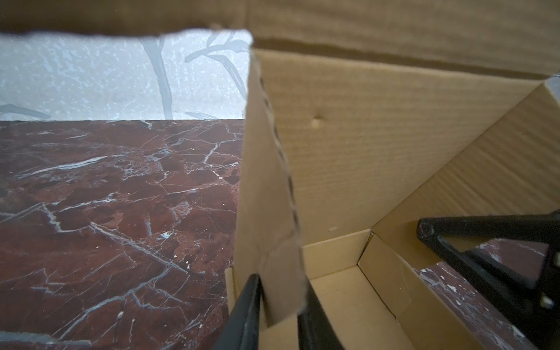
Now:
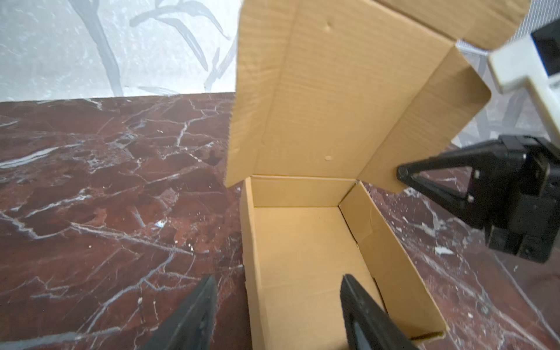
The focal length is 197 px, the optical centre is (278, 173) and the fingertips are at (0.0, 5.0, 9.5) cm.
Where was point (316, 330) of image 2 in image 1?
out of view
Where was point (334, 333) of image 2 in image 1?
out of view
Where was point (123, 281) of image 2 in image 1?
[112, 289]
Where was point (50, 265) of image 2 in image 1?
[58, 259]
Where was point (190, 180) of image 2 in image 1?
[206, 196]
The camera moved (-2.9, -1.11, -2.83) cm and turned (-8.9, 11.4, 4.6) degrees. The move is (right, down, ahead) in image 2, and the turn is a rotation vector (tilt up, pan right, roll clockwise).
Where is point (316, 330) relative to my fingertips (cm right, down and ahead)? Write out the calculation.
Same point in image 1: out of view, so can't triangulate
Depth by eye: about 17.8 cm
Right of the camera: about 3.4 cm
Down from the camera: about 13.3 cm
Offset = (right, down, depth) - fingertips = (3.4, 13.3, 17.8) - (0.0, 5.0, 9.5) = (3.4, 8.3, 8.3) cm
If I closed now, would that point be between the fingertips? no
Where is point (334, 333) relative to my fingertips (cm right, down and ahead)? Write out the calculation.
Same point in image 1: out of view, so can't triangulate
Depth by eye: about 18.0 cm
Right of the camera: about 5.1 cm
Down from the camera: about 13.7 cm
Offset = (right, down, depth) - fingertips = (5.1, 13.7, 18.0) - (0.0, 5.0, 9.5) = (5.1, 8.7, 8.5) cm
If I closed now, would that point be between the fingertips? no
